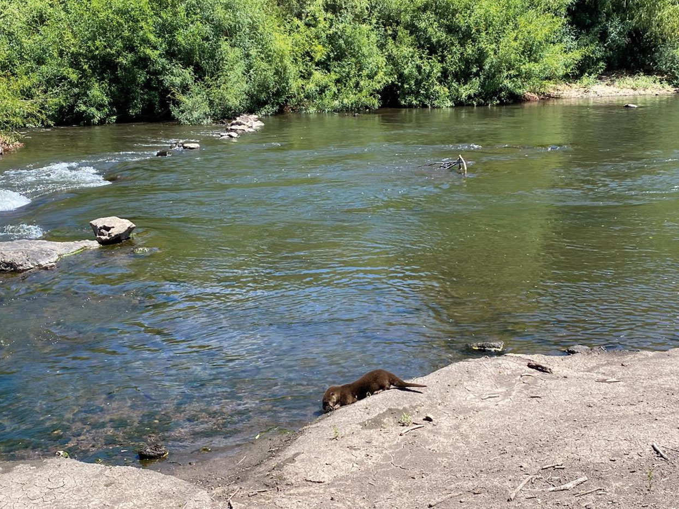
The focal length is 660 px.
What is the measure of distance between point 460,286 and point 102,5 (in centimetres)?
2914

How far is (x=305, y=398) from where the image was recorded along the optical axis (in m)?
6.92

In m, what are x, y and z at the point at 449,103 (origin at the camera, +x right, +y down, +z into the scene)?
(6.42, -8.78, 38.17)

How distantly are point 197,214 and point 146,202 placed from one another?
6.69 ft

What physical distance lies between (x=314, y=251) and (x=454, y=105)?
2914 cm

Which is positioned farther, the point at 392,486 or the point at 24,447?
the point at 24,447

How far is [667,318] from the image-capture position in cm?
820

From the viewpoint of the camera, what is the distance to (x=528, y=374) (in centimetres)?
651

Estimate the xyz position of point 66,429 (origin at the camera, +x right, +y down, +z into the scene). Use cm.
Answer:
(-265, 170, 659)

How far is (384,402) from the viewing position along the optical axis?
6111 millimetres

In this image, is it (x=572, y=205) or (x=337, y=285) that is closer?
(x=337, y=285)

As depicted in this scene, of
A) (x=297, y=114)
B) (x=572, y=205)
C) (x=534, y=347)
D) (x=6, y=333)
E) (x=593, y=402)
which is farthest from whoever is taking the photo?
(x=297, y=114)

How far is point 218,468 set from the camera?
5.60 metres

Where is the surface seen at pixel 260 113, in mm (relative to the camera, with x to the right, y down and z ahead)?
(-4244, -7618, 35975)

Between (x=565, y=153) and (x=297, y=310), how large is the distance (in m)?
14.1

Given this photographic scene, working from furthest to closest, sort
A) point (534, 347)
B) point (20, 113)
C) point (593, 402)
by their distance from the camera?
point (20, 113) > point (534, 347) > point (593, 402)

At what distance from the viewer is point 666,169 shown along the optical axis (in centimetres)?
1763

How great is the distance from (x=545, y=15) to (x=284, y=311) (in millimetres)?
36106

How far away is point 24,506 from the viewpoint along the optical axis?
4910mm

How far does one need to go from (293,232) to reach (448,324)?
5.68 meters

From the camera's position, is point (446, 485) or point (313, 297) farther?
point (313, 297)

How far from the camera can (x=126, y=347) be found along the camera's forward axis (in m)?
8.45

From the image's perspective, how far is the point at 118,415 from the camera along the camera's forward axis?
6.77 m
